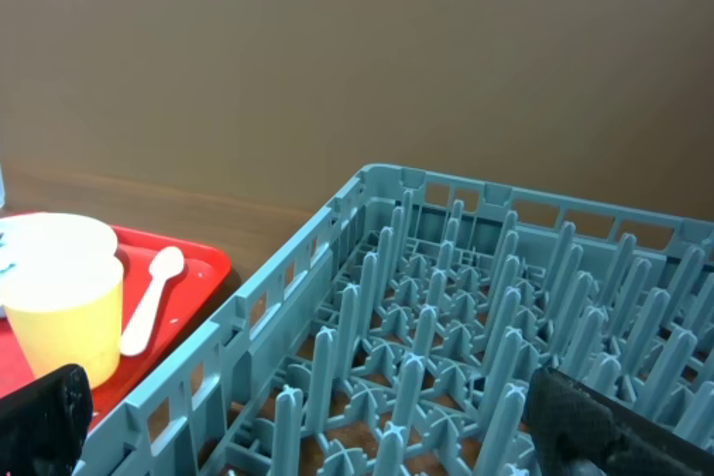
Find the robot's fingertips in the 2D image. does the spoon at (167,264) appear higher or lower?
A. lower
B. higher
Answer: B.
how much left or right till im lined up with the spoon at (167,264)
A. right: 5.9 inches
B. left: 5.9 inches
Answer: B.
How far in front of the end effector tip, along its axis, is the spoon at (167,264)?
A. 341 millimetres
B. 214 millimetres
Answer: A.
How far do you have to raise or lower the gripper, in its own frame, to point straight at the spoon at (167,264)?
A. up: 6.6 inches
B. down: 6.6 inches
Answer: B.
